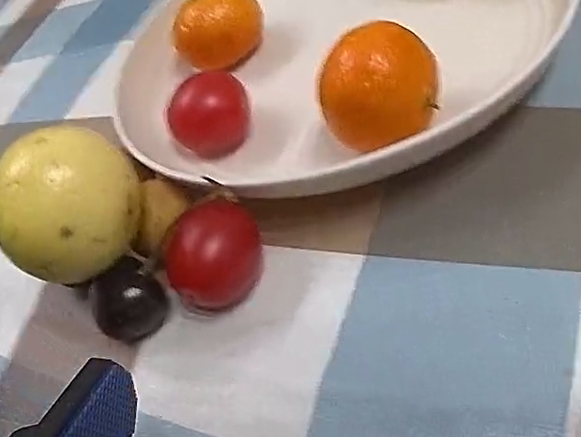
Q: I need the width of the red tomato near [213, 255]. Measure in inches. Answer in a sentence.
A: Edge to edge, the red tomato near [213, 255] spans 1.3 inches.
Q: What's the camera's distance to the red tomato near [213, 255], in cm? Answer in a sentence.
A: From the lens, the red tomato near [213, 255] is about 18.2 centimetres away.
